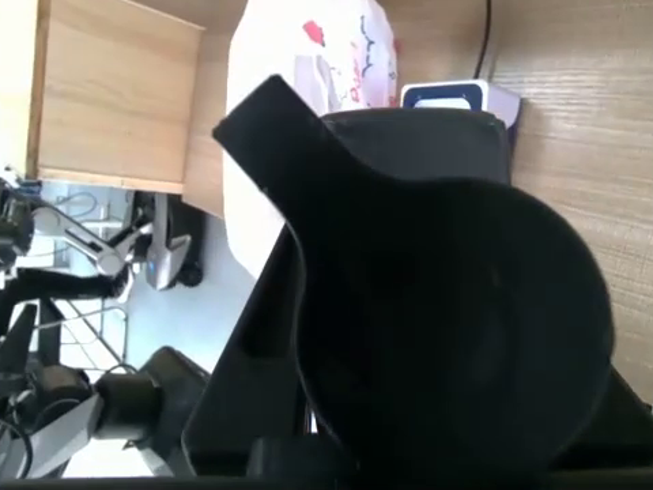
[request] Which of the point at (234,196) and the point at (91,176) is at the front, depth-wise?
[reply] the point at (234,196)
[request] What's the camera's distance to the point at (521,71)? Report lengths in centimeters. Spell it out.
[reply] thirty-nine centimetres
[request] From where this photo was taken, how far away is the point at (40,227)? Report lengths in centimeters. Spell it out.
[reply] one hundred eighty-five centimetres
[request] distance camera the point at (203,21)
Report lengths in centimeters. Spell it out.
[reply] eighty-one centimetres
